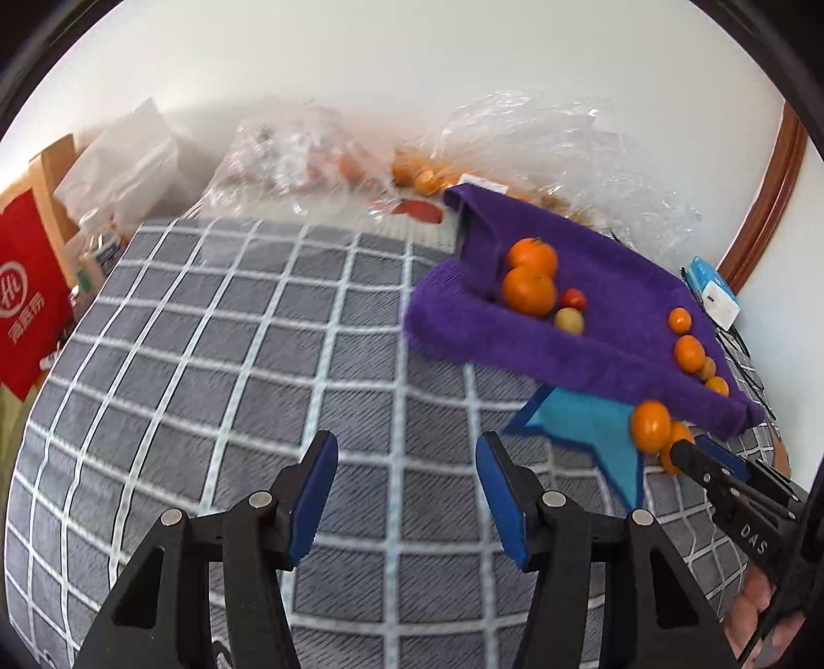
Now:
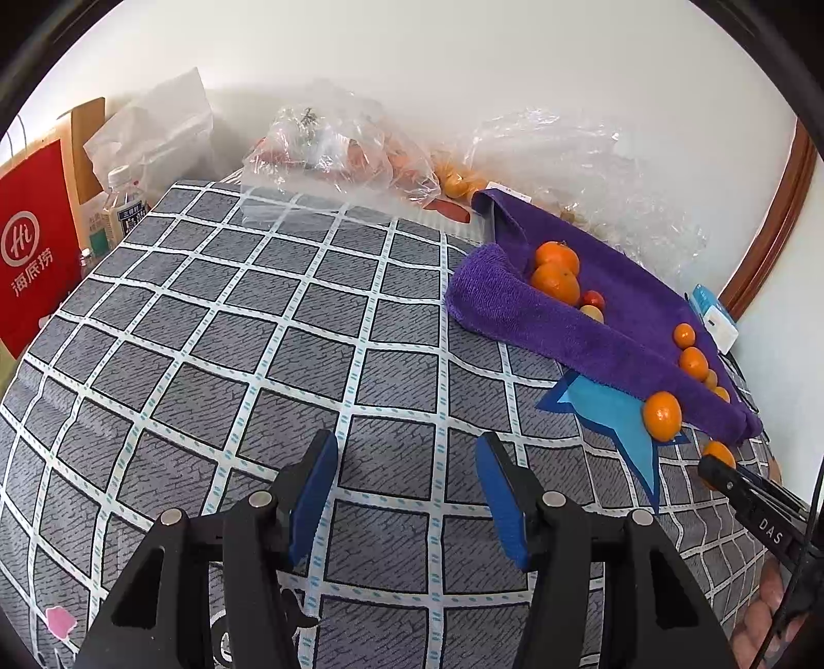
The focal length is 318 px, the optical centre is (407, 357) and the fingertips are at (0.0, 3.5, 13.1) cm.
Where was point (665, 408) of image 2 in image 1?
[653, 420]
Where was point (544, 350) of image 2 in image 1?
[514, 367]
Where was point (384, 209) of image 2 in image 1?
[346, 225]
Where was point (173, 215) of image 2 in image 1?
[141, 262]
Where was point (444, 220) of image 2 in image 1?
[413, 224]
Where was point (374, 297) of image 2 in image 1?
[332, 330]
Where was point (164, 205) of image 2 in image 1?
[132, 252]
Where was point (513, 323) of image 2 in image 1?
[475, 346]
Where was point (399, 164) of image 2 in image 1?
[358, 175]
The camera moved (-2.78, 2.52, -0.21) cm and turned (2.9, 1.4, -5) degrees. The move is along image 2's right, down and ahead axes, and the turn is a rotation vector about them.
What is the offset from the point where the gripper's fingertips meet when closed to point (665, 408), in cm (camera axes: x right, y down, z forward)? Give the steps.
Match in image 1: (653, 420)
Lens distortion: too large to triangulate
Depth ≈ 16.4 cm
Right of the camera ≈ 17.9 cm
Down from the camera ≈ 3.5 cm
Offset = (right, down, depth) − fingertips = (17.9, 3.5, 16.4) − (0.0, 3.5, 13.1) = (17.9, 0.0, 3.3) cm
If I closed now, would that point be between the fingertips? no
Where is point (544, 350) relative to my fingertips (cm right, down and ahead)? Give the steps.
Match in image 1: (514, 367)
Lens distortion: small
Corrected for the turn = (514, 367) rotated by (-2.9, -1.4, 5) degrees = (504, 392)
Disparity in y = 392 − 350 = 42 px
Pixels from centre = 392 − 357 = 35 px
Depth = (focal length × move down − pixels from centre × move ahead) ÷ disparity = (318 × 2.52 − 35 × (-0.21)) ÷ 42 = (801.36 − (-7.35)) ÷ 42 = 808.71 ÷ 42 = 19.3 cm
Right of the camera ≈ 8.8 cm
Down from the camera ≈ -0.4 cm
Offset = (right, down, depth) − fingertips = (8.8, -0.4, 19.3) − (0.0, 3.5, 13.1) = (8.8, -3.9, 6.2) cm
If I closed now, would that point be between the fingertips? no
